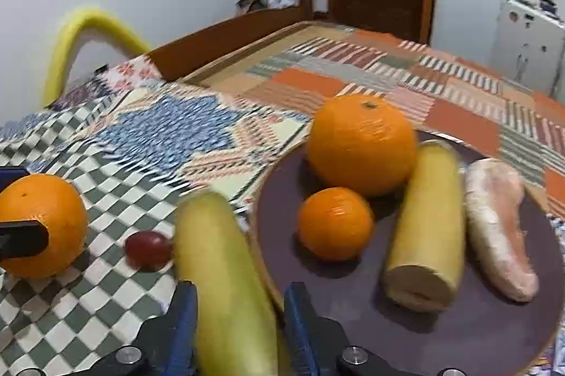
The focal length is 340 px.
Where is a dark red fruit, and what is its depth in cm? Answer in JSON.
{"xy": [149, 249], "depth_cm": 17.9}
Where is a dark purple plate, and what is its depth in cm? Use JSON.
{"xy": [492, 337], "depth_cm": 11.6}
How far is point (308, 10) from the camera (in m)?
1.154
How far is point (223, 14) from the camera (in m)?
1.639
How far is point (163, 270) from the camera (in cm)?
18.2
